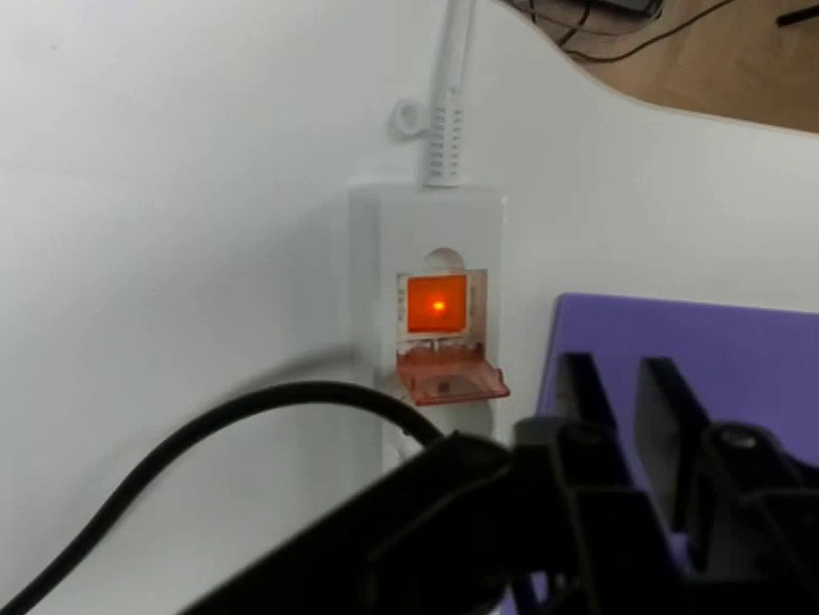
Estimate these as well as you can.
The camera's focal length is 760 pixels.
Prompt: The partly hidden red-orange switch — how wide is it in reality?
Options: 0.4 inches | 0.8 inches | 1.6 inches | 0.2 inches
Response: 0.8 inches

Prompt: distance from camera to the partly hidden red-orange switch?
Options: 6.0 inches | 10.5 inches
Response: 10.5 inches

